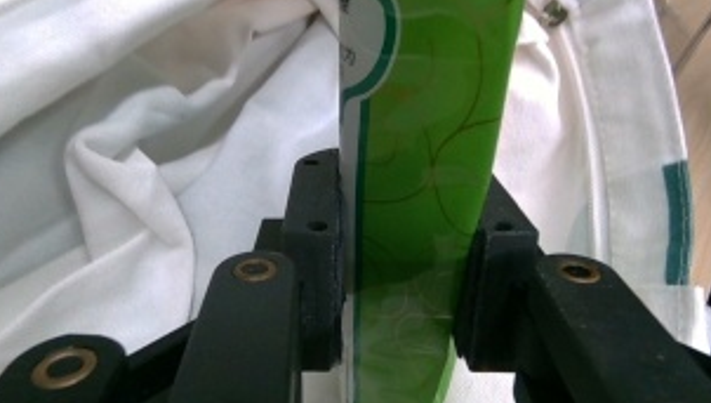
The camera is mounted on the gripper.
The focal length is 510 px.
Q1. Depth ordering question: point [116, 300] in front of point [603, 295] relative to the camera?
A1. no

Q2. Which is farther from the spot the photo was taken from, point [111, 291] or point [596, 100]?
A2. point [596, 100]

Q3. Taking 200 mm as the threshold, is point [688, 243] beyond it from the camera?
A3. no

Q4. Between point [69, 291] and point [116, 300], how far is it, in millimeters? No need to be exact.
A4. 13 mm

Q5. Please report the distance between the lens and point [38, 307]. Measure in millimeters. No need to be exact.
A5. 144 mm

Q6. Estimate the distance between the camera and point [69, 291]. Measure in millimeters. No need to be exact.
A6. 147 mm

